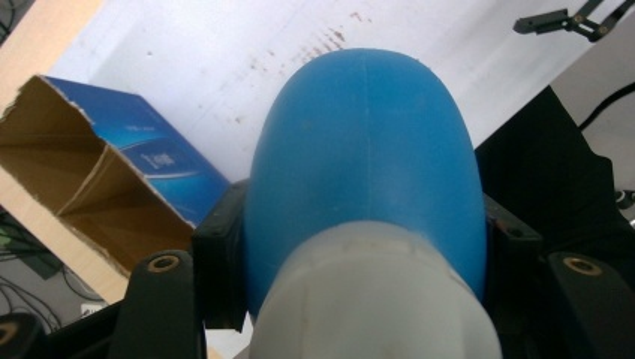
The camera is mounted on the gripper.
For this image, is the camera closer to point (496, 261) or not, when compared with point (53, 225)? Reply YES or NO.
=> YES
Compared with point (244, 235), is point (189, 154) closer to the camera? Reply YES or NO.
=> NO
Which one is less deep in the scene, point (366, 112) or point (586, 87)?
=> point (366, 112)
Point (586, 87) is how far from point (189, 154)?
=> 1.252m
Please tell me the depth of point (566, 38) as seen from the camera.
=> 0.449m
